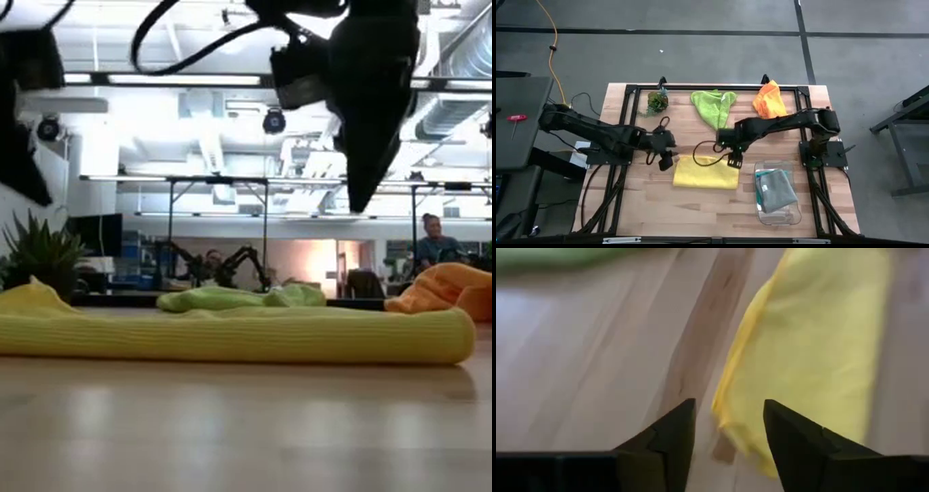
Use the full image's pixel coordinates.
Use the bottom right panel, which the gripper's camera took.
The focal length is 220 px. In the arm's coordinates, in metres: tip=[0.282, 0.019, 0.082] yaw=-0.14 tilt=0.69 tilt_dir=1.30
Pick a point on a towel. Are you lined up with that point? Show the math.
Towel: pixel (814, 349)
Spot straight below the gripper: (713, 428)
Gap right in the image ≈ 0.111 m
Gap up in the image ≈ 0.084 m
Image right, in the arm's axes = (cos(yaw), sin(yaw)) = (cos(-0.14), sin(-0.14)) = (0.990, -0.140)
Image up, in the arm's axes = (-sin(yaw), cos(yaw)) = (0.140, 0.990)
Move = gap right × image right + gap up × image up = 0.111 × (0.990, -0.140) + 0.084 × (0.140, 0.990) = (0.122, 0.068) m
New position = tip + move = (0.282, 0.019) + (0.122, 0.068) = (0.404, 0.087) m
Length of the move = √(0.122² + 0.068²) = 0.140 m
Lined up (within 0.02 m)? 0.140 ≥ 0.02, so no
